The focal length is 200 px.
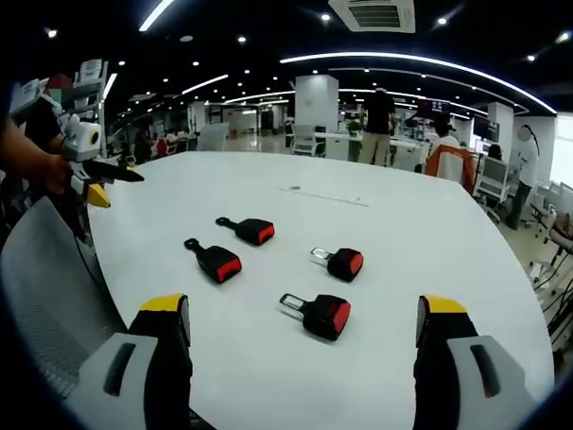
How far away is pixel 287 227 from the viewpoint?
0.45m

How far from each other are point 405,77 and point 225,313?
652.8cm

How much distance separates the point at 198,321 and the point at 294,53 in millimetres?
5360

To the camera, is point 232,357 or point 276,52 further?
point 276,52

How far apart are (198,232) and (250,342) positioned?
304 millimetres

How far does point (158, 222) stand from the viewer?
470mm

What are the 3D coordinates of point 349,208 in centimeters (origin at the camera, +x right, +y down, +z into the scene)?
(17.5, -1.8, 53.8)

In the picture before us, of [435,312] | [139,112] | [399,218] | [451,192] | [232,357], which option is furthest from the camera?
[139,112]

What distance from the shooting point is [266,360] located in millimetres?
177

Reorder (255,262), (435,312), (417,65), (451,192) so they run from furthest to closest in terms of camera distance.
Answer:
(417,65)
(451,192)
(255,262)
(435,312)

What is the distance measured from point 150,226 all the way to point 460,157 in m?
2.99

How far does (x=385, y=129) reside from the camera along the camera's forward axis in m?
2.58

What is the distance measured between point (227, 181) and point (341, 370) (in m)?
0.77

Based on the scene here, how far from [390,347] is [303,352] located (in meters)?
0.10

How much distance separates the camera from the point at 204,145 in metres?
1.74

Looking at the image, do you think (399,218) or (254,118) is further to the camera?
(254,118)

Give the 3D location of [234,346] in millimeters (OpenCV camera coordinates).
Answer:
(-62, 154, 192)

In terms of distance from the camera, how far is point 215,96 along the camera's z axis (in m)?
5.79

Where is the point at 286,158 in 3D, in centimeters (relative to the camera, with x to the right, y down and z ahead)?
(0.2, -36.4, 124.8)

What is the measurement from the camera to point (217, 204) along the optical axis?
57.8 centimetres

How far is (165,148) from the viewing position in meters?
4.28

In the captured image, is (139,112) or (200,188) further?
(139,112)

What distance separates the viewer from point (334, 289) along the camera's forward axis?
0.28 meters
